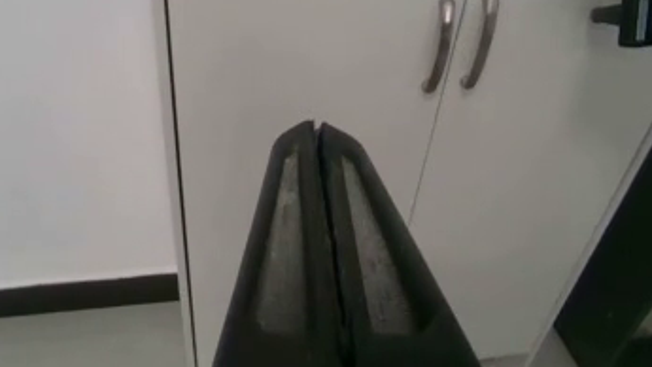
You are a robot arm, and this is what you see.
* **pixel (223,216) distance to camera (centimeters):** 58.4
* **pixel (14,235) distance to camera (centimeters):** 90.8
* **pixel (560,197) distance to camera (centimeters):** 70.4
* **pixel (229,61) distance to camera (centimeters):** 47.2
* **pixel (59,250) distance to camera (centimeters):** 95.0
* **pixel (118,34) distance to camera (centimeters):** 73.6
